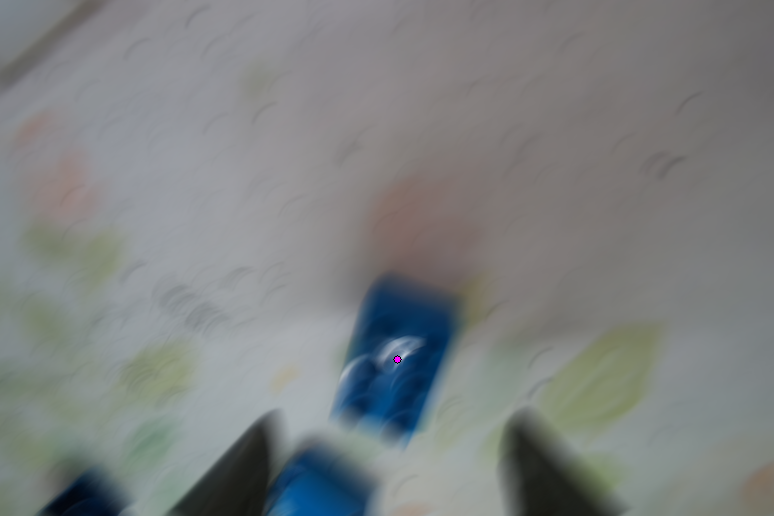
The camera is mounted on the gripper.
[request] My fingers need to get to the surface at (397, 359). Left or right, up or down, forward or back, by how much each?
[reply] 0.1 inches right, 0.4 inches up, 0.7 inches forward.
